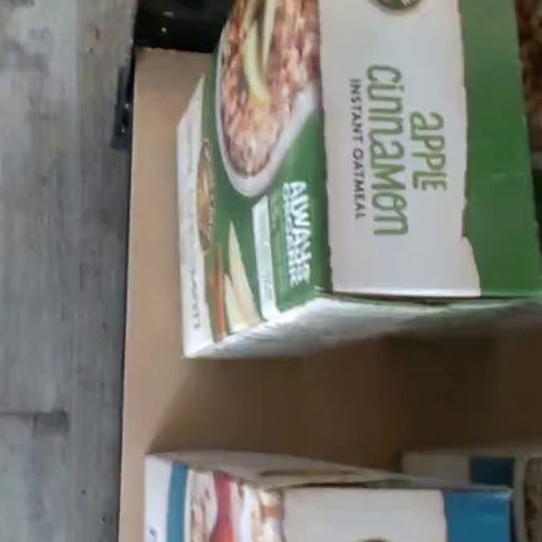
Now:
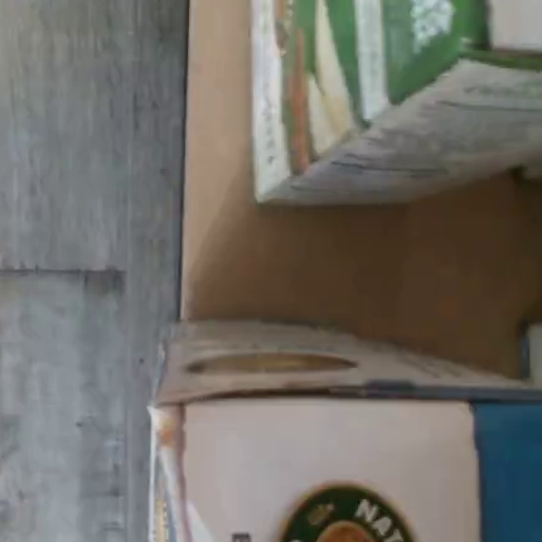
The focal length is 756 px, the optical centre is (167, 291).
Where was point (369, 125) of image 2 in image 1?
[267, 320]
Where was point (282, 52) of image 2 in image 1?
[205, 252]
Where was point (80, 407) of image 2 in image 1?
[26, 537]
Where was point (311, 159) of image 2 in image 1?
[228, 333]
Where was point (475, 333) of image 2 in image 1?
[360, 464]
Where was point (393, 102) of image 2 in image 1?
[280, 311]
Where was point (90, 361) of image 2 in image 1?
[37, 494]
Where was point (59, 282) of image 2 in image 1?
[12, 424]
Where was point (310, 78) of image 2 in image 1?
[226, 279]
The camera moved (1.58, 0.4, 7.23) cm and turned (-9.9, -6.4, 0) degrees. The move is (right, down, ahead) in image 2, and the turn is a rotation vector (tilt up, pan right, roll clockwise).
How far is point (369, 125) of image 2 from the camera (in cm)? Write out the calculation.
Match in image 1: (267, 320)
Lens distortion: small
Without the rotation = (267, 320) rotated by (9.9, 6.4, 0) degrees = (356, 188)
Disparity in y = 188 - 125 = 63 px
Pixels from centre = 188 - 291 = -103 px
Depth = (focal length * move down - pixels from centre * move ahead) / disparity = (756 * 0.4 - (-103) * 7.23) / 63 = (302.4 - (-744.69)) / 63 = 1047.09 / 63 = 16.6 cm
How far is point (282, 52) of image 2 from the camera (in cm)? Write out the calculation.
Match in image 1: (205, 252)
Lens distortion: small
Without the rotation = (205, 252) rotated by (9.9, 6.4, 0) degrees = (293, 117)
Disparity in y = 117 - 52 = 65 px
Pixels from centre = 117 - 291 = -174 px
Depth = (focal length * move down - pixels from centre * move ahead) / disparity = (756 * 0.4 - (-174) * 7.23) / 65 = (302.4 - (-1258.02)) / 65 = 1560.42 / 65 = 24.0 cm
